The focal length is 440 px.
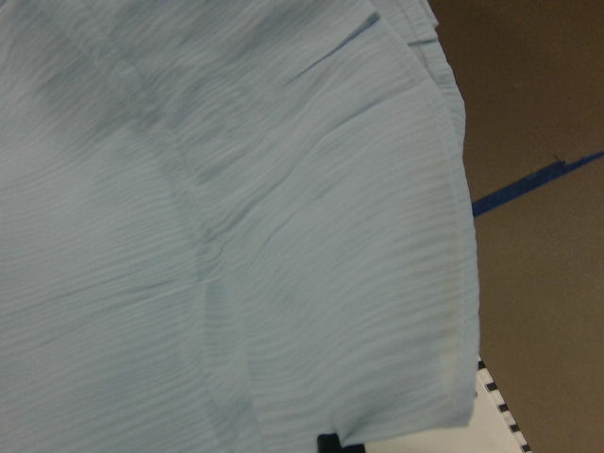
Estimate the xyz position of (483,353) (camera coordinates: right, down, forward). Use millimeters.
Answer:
(128, 91, 310)

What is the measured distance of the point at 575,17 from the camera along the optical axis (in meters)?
0.250

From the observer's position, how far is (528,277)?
0.956 ft

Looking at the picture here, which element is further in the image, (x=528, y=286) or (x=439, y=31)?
(x=528, y=286)

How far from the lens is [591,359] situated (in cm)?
29.2

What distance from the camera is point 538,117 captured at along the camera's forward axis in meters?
0.266

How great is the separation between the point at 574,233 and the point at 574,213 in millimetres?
13

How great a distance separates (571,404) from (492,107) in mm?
207

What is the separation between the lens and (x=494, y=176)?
0.913 feet

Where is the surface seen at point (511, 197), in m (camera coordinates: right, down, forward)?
(0.134, -0.018, 0.280)

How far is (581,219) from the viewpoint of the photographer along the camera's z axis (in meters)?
0.275

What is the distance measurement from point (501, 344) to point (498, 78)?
0.179 meters

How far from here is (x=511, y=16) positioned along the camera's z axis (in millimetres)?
256

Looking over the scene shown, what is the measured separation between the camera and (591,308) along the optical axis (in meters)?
0.286

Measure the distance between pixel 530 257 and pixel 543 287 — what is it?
0.075 feet

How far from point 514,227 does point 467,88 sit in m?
0.095

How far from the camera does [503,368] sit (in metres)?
0.308

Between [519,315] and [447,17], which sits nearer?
[447,17]

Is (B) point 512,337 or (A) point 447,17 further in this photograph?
(B) point 512,337

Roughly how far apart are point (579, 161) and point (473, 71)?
0.086 metres

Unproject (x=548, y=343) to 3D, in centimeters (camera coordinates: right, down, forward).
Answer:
(16.8, 8.1, 29.8)
